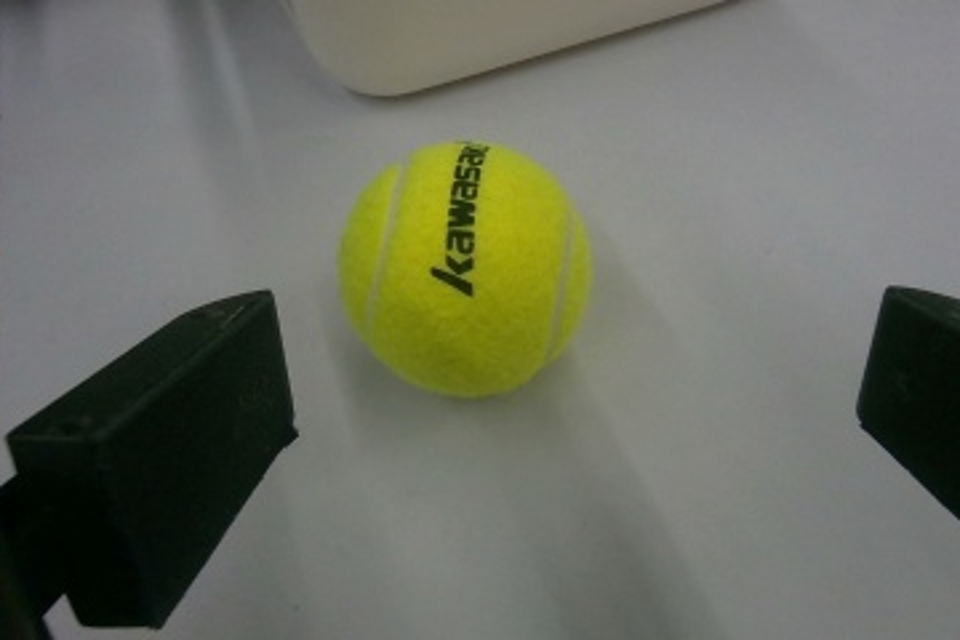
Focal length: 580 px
| the yellow tennis ball @ x=465, y=260_width | 6.3 cm. |
| the yellow tennis ball @ x=465, y=260 distance from lens | 12.7 cm. |
